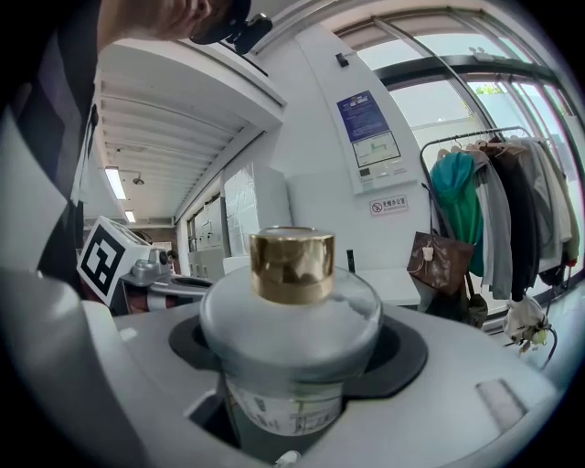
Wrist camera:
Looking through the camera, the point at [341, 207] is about 0.98 m away.
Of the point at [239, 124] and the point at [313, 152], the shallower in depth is the point at [313, 152].
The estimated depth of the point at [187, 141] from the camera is 1.41 m.
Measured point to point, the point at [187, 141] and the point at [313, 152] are 1.76 m apart.
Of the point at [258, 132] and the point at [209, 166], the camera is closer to the point at [258, 132].
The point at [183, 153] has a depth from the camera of 1.58 m.
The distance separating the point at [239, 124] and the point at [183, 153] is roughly 0.99 m.
